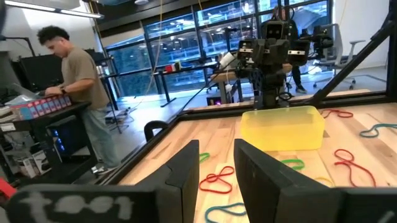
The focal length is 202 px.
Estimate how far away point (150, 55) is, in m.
4.302
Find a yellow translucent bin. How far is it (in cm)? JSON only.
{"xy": [282, 126], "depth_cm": 45.5}
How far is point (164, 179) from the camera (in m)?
0.064
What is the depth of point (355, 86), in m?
2.959
